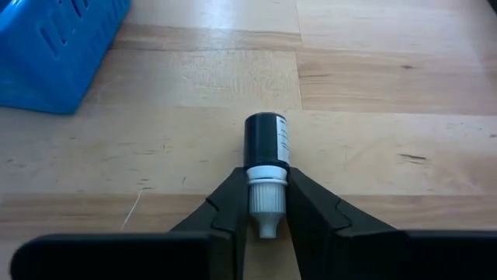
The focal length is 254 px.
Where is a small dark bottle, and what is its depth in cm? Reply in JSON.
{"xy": [266, 140], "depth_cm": 9.8}
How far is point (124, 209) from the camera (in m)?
0.097
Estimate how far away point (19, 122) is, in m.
0.108
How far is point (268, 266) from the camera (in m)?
0.093
